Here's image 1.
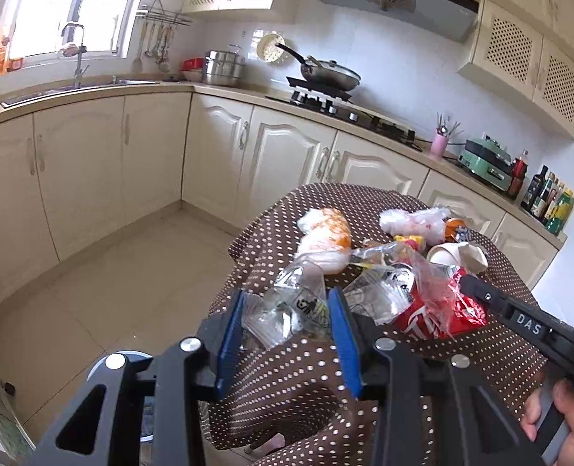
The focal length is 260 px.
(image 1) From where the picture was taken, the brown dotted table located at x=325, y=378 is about 6.9 inches away.
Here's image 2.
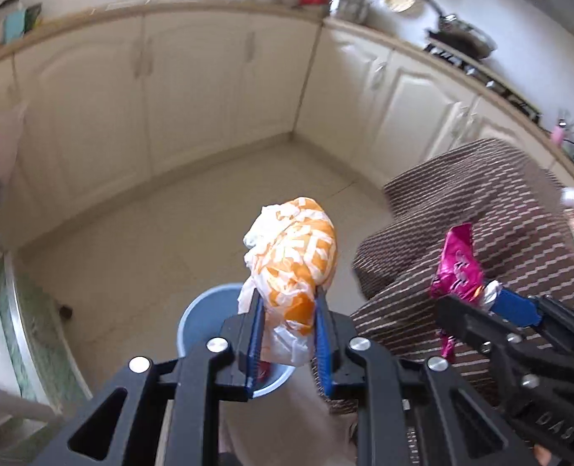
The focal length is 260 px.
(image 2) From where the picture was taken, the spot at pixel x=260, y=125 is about 48.3 inches away.
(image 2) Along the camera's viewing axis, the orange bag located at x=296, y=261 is 5.2 inches out.
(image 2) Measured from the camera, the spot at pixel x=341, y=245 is 40.9 inches away.
